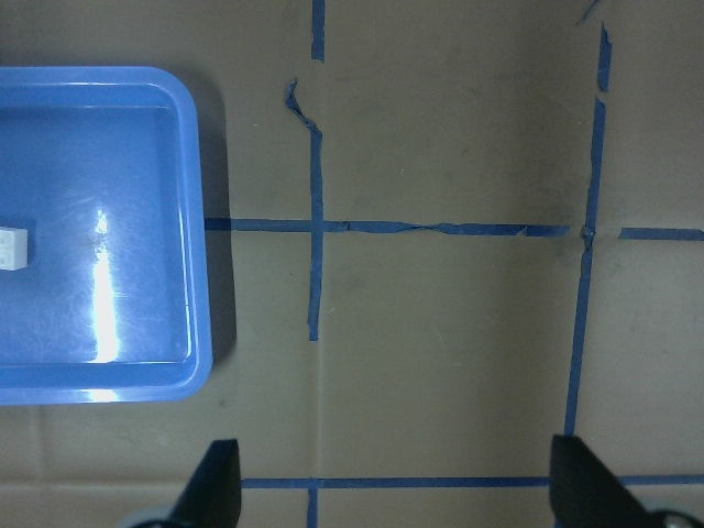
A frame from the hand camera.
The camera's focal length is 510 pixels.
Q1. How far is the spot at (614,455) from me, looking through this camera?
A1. 19.0 inches

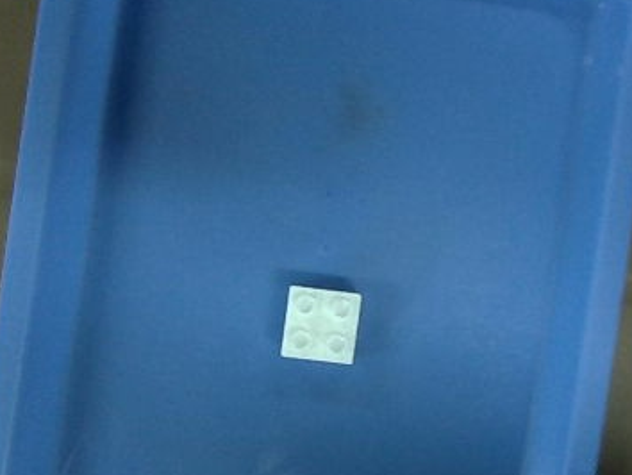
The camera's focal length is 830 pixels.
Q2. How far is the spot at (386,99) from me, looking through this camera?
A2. 15.4 inches

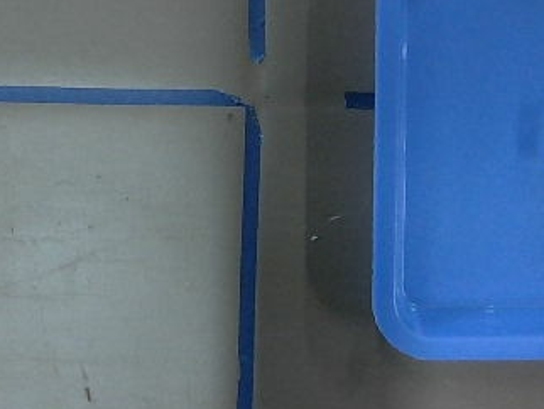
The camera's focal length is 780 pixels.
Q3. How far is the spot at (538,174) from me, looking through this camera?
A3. 19.9 inches

